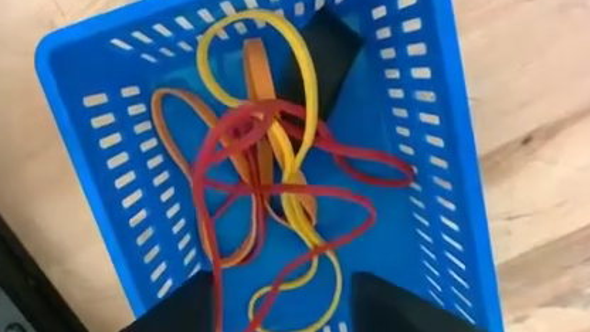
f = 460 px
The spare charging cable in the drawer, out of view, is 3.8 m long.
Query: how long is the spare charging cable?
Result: 3.8 m
Query: Depth to the blue basket at pixel (352, 241), please.
Result: approximately 194 millimeters
Query: Looking at the image, how far left or right of the fingertips is the blue basket at pixel (352, 241)?
Result: right 36 millimeters
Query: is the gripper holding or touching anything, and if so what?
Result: red rubber band
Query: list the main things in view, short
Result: basket, rubber bands, dark object in the basket, wooden surface, gripper fingers
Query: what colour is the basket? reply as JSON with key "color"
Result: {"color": "blue"}
